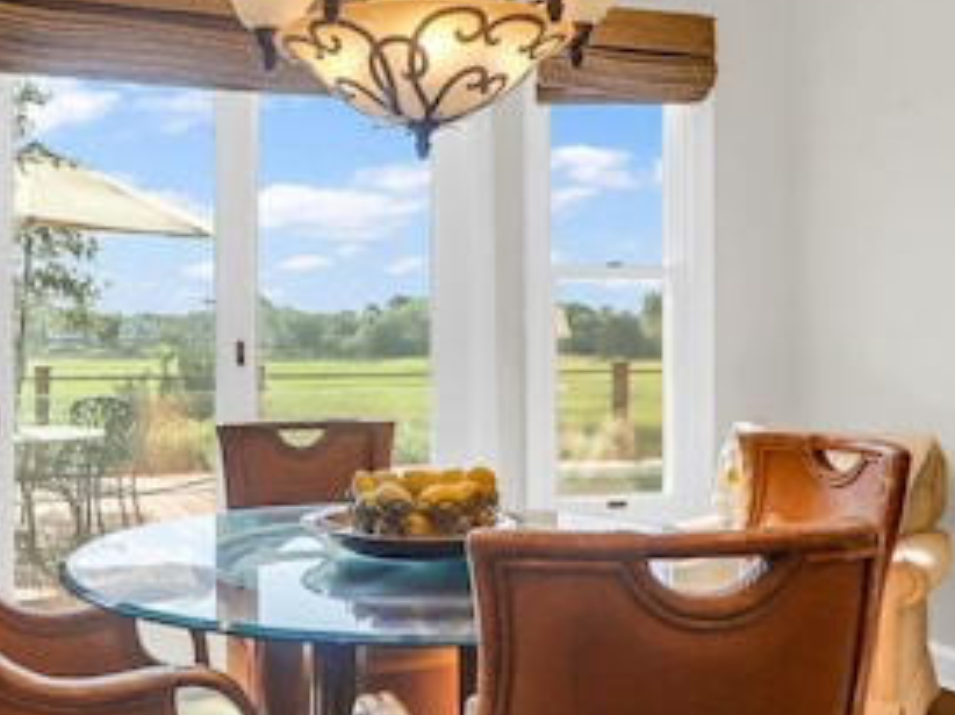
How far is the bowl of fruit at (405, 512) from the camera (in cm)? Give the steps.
Edge pixels: (309, 520), (501, 516)
True size ≈ 35.0 cm
Size in the image = √((501 - 309)² + (520 - 516)²) = 192 px
Focal length ≈ 1200 px
Depth = focal length × true size / size in the image = 1200 × 35.0 / 192 = 218.8 cm
